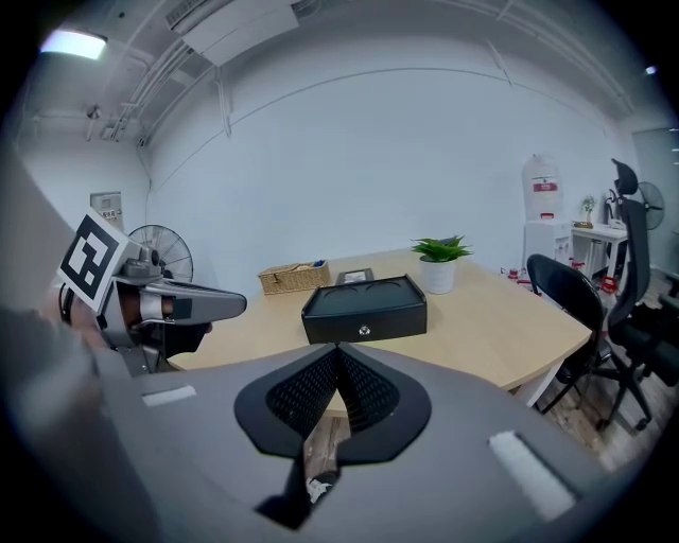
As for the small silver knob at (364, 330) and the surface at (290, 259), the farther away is the surface at (290, 259).
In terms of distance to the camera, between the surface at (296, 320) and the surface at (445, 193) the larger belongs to the surface at (445, 193).
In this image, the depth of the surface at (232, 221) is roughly 120 cm.
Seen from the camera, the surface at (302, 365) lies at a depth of 7 cm.
